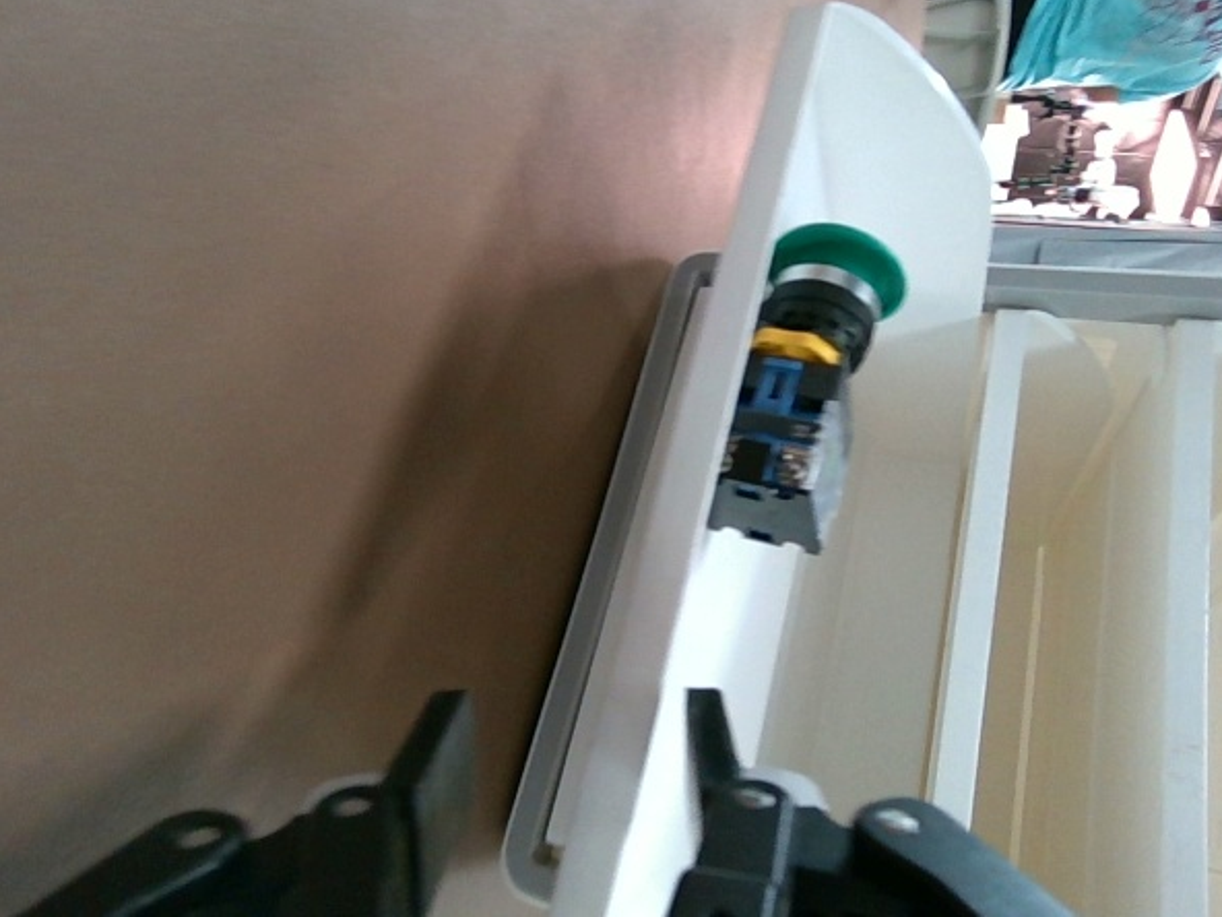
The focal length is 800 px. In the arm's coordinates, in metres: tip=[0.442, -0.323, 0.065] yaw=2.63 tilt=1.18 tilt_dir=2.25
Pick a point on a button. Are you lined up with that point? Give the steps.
Button: at (810, 412)
Going straight down, the gripper lands at: (307, 642)
Gap right in the image ≈ 0.063 m
Gap up in the image ≈ 0.051 m
Image right, in the arm's axes = (cos(yaw), sin(yaw)) = (cos(2.63), sin(2.63)) = (-0.872, 0.490)
Image up, in the arm's axes = (-sin(yaw), cos(yaw)) = (-0.490, -0.872)
Move = gap right × image right + gap up × image up = 0.063 × (-0.872, 0.490) + 0.051 × (-0.490, -0.872) = (-0.080, -0.014) m
New position = tip + move = (0.442, -0.323) + (-0.080, -0.014) = (0.362, -0.337) m
Length of the move = √((-0.080)² + (-0.014)²) = 0.081 m
Lined up (within 0.02 m)? 0.081 ≥ 0.02, so no
